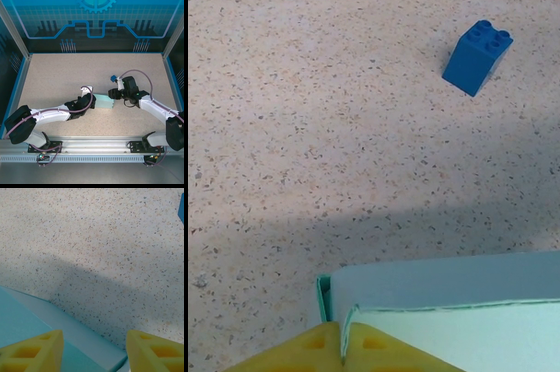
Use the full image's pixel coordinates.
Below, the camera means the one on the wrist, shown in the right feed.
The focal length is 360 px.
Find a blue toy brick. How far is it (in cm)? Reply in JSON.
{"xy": [477, 56], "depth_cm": 26.6}
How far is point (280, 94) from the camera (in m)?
0.271
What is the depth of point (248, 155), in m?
0.243
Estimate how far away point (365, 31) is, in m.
0.316
